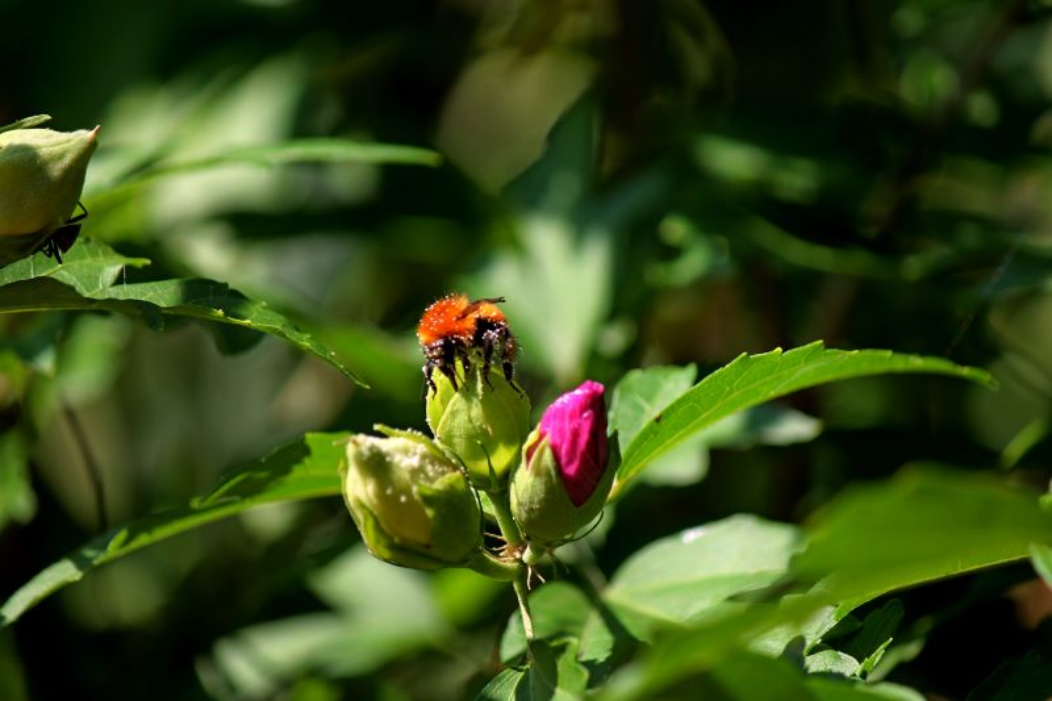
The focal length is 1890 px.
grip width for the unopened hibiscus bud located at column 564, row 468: 13 mm
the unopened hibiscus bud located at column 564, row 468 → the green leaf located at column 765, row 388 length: 33 mm
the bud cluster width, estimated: 38 mm
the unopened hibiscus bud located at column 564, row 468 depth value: 267 mm
